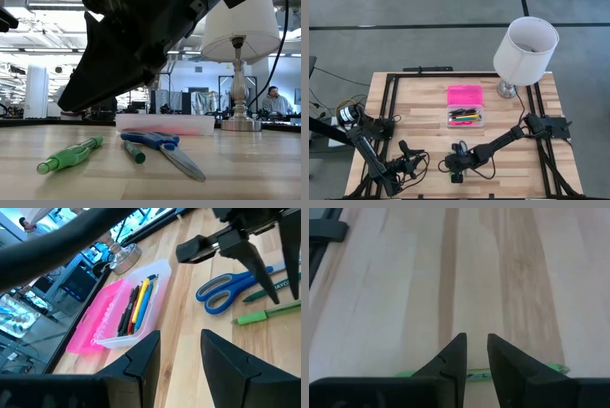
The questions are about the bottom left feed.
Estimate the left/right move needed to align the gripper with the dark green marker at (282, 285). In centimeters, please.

14.6 centimeters right.

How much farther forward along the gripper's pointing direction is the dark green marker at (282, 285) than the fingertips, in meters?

0.152 meters.

